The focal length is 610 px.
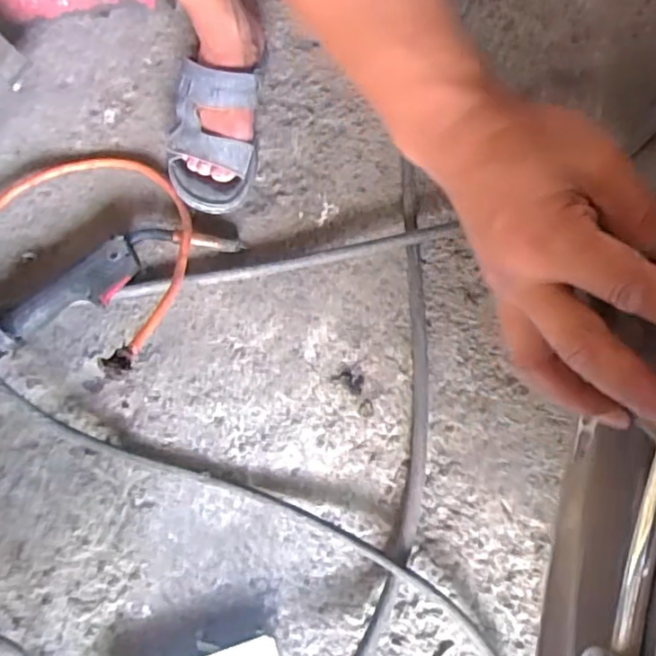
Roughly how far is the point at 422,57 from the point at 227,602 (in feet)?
1.948

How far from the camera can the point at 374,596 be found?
0.666 m

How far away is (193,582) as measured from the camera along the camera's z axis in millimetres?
678

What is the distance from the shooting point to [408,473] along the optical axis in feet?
2.223

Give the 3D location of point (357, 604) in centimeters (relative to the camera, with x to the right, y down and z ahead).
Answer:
(3.2, 27.9, 66.6)

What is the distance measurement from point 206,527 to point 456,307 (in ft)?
1.189

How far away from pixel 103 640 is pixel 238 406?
0.848 ft

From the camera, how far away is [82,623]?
2.227 feet

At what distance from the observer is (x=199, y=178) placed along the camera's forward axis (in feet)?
2.370

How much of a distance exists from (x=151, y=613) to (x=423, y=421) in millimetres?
338

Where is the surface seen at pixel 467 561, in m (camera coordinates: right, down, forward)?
(0.147, 0.239, 0.663)

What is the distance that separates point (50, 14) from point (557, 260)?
80.8cm

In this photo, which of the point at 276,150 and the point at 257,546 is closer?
the point at 257,546

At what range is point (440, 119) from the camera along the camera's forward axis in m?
0.254

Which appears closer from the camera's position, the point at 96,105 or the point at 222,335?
the point at 222,335

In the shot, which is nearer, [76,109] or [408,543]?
[408,543]

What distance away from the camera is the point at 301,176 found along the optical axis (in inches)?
29.53

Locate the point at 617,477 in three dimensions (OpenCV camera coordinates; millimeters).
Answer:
(167, 85, 354)

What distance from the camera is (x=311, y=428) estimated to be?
697 mm

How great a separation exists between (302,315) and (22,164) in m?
0.405

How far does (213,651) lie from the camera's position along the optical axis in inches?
25.93
